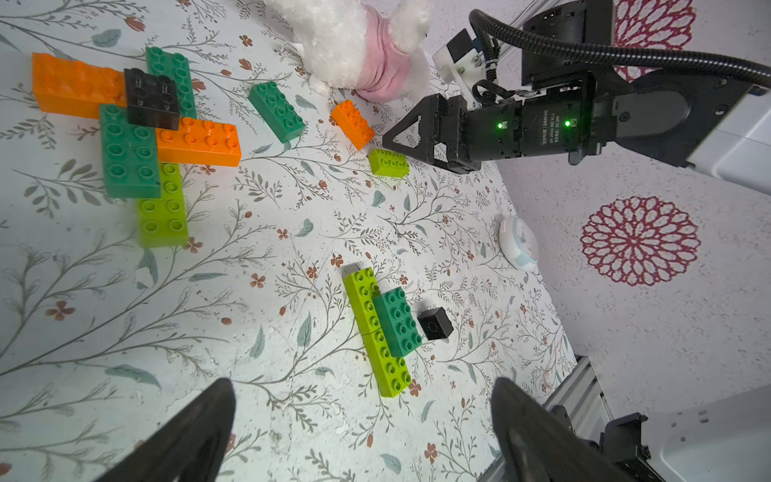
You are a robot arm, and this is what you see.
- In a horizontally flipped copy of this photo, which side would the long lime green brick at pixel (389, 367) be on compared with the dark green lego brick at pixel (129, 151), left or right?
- left
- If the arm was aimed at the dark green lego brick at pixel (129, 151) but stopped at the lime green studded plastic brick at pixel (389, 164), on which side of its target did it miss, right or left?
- right
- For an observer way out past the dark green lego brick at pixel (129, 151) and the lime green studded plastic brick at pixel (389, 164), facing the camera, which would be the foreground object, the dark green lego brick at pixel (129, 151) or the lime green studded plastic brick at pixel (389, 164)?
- the lime green studded plastic brick
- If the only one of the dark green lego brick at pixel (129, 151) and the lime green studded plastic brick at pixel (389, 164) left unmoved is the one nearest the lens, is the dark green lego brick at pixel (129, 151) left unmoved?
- yes
